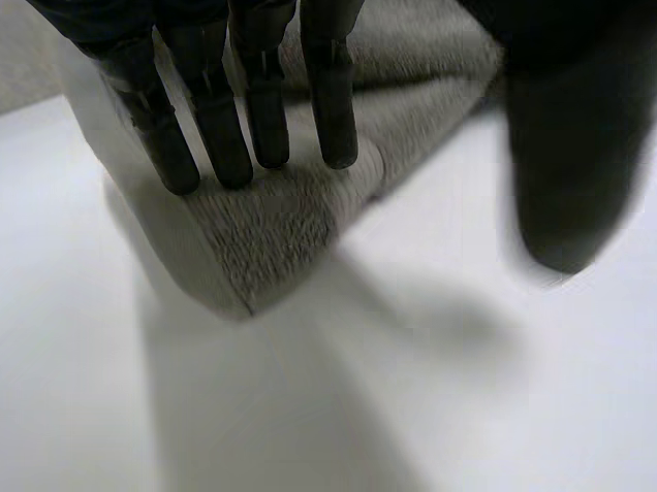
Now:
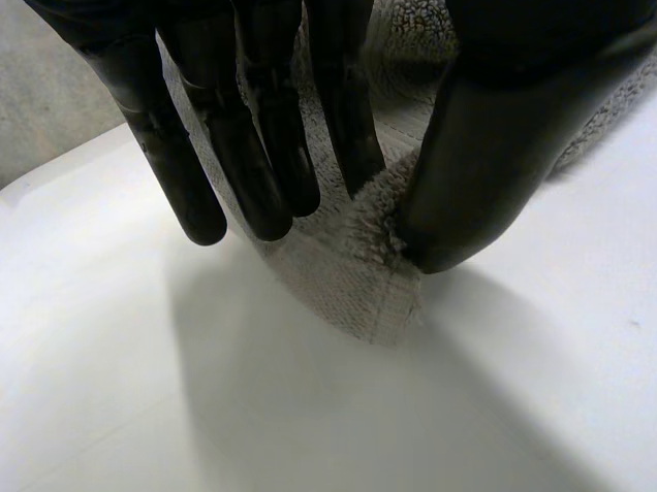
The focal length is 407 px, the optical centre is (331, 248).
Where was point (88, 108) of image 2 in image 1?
[17, 78]
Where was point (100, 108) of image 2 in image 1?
[30, 80]
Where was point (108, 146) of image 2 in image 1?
[37, 121]
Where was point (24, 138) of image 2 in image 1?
out of view
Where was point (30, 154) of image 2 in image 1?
out of view
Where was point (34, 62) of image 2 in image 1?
out of view
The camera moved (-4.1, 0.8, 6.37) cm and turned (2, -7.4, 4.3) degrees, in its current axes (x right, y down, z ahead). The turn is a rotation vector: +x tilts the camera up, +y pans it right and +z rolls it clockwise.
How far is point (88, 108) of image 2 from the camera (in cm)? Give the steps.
In image 1: (17, 78)
Lens distortion: small
Corrected for the turn = (17, 78) rotated by (-2, 7.4, -4.3) degrees = (87, 128)
Disparity in y = 128 - 108 = 20 px
Pixels from centre = 128 - 248 = -120 px
Depth = (focal length * move down - pixels from centre * move ahead) / disparity = (407 * 0.8 - (-120) * 6.37) / 20 = (325.6 - (-764.4)) / 20 = 1090 / 20 = 54.5 cm
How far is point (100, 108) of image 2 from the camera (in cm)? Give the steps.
In image 1: (30, 80)
Lens distortion: small
Corrected for the turn = (30, 80) rotated by (-2, 7.4, -4.3) degrees = (98, 128)
Disparity in y = 128 - 108 = 20 px
Pixels from centre = 128 - 248 = -120 px
Depth = (focal length * move down - pixels from centre * move ahead) / disparity = (407 * 0.8 - (-120) * 6.37) / 20 = (325.6 - (-764.4)) / 20 = 1090 / 20 = 54.5 cm
